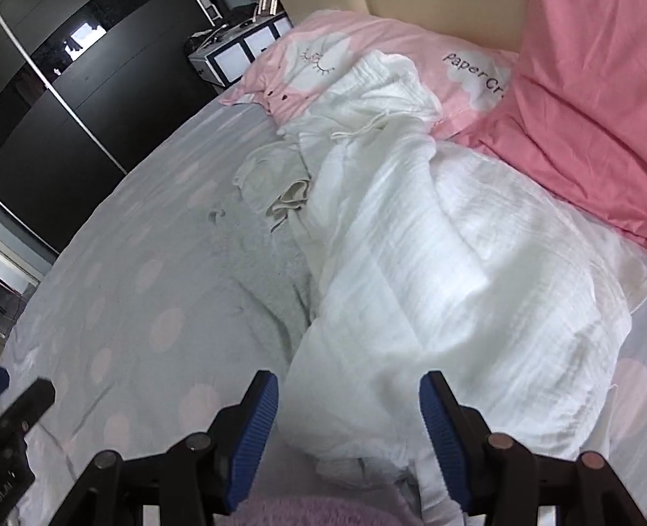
what is distance of the spot at [576, 376] to the camera
Report lengths in mm. 140 millimeters
what depth is the spot at [473, 525] at
Report lengths in mm. 164 millimeters
Is the spot at [305, 13] farther from the camera than the spot at [163, 137]? no
The spot at [551, 249] — depth? Report lengths in mm. 176 millimeters
I want the one farther from the camera, the spot at [447, 521] or the spot at [494, 116]. the spot at [494, 116]
Estimate the real-world distance between the spot at [305, 13] and the spot at [447, 521]. Report lengths in mm. 1156 millimeters
Tell me how far it is between the spot at [473, 525] and the spot at [494, 116]. Report lengths in mm. 456 millimeters
